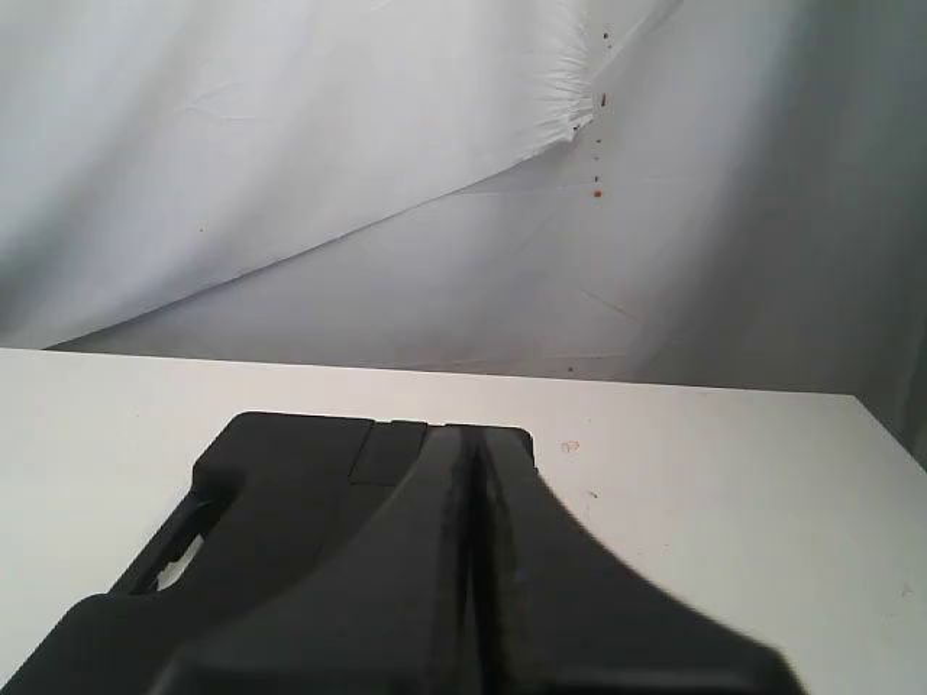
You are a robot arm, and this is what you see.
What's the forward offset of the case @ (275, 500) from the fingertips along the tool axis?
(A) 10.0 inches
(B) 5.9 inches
A
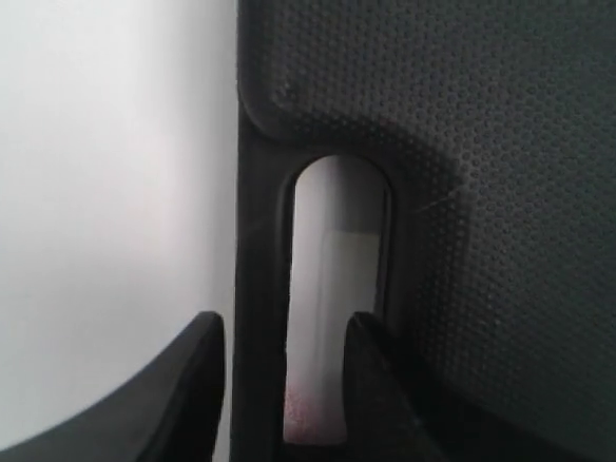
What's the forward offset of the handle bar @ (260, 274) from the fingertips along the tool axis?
0.3 inches
